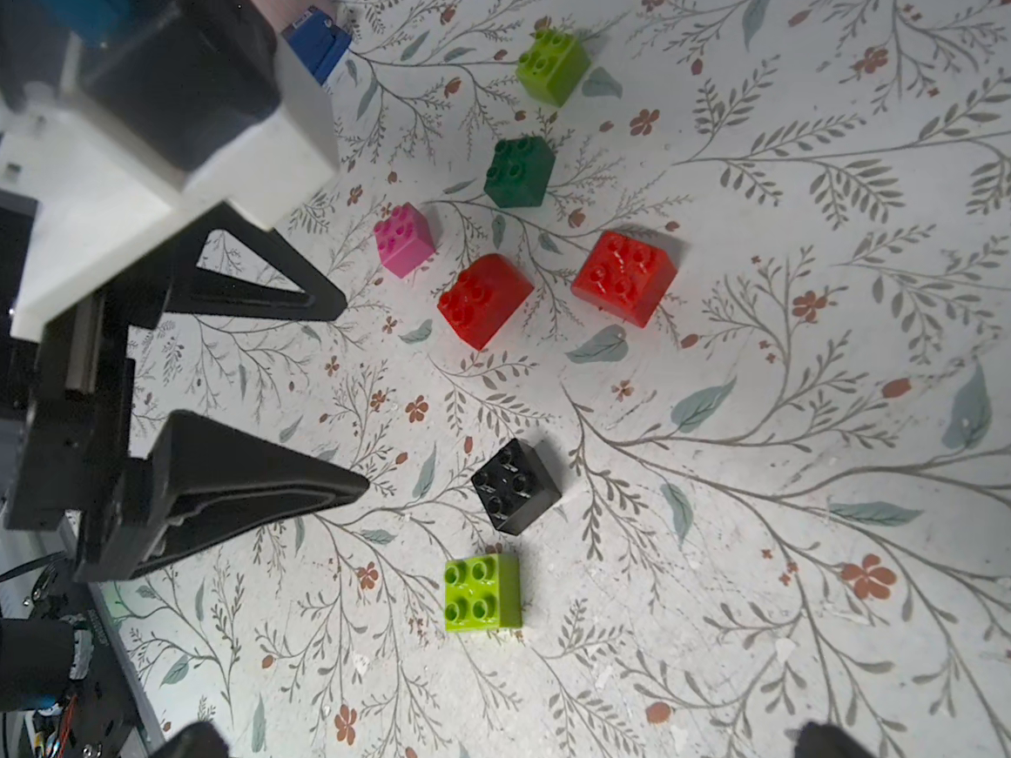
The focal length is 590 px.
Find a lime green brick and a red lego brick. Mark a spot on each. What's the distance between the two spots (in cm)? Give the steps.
Lime green brick: pixel (481, 582), depth ≈ 27.7 cm
Red lego brick: pixel (626, 274), depth ≈ 28.6 cm
Difference in the image plane ≈ 15.5 cm
Depth difference = 28.6 − 27.7 = 0.9 cm
Distance = √(difference in the image plane² + depth difference²) = √(15.5² + 0.9²) = 15.5 cm
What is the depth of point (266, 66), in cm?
13.8
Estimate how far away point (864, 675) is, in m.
0.208
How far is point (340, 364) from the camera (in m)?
0.411
